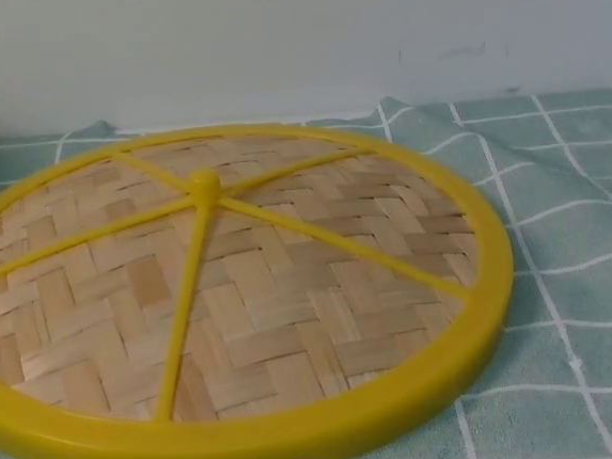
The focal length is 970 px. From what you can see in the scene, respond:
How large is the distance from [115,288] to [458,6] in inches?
10.44

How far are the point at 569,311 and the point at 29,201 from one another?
0.840ft

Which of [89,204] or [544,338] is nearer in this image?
[544,338]

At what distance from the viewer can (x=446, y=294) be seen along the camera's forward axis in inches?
14.94

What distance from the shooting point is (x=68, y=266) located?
1.335 feet

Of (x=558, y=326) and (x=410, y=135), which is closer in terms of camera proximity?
(x=558, y=326)

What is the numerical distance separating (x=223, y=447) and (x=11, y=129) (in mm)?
334

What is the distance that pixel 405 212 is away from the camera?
431 mm

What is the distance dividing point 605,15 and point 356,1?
13.6 centimetres

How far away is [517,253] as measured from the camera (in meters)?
0.434

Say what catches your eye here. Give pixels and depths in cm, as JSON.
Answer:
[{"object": "woven lid", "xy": [206, 293], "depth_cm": 37.9}]

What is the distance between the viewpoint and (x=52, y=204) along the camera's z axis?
1.507ft

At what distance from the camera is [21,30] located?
546 millimetres

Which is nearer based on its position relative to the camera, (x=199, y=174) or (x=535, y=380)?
(x=535, y=380)

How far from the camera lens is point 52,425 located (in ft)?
1.075

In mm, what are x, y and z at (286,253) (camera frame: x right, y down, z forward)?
(-8, 10, 400)

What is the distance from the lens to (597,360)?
36.9 cm

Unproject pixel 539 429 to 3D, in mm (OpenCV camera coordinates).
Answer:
(81, 70, 340)
